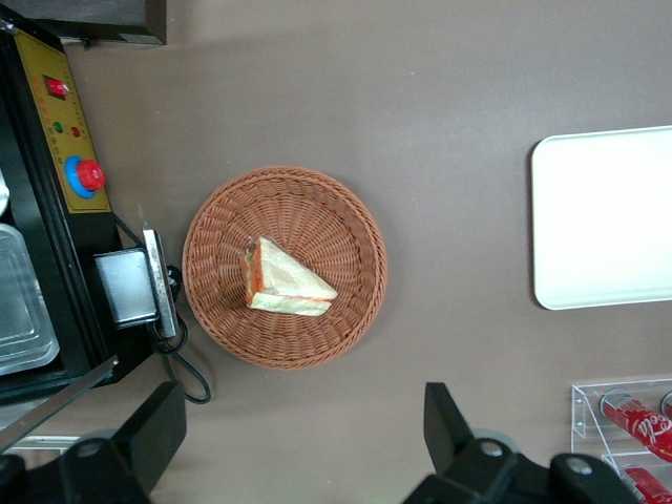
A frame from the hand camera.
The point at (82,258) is 11.0 centimeters above the table.
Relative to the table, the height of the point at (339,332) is 3.6 centimeters.
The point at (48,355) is 11.4 centimeters above the table.
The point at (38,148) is 13.2 centimeters above the table.
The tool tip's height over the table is 46.9 centimeters.
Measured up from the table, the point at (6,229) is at 11.3 centimeters.
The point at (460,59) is 0.0 centimeters above the table.
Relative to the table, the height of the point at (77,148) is 5.7 centimeters.
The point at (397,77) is 0.0 centimeters above the table.
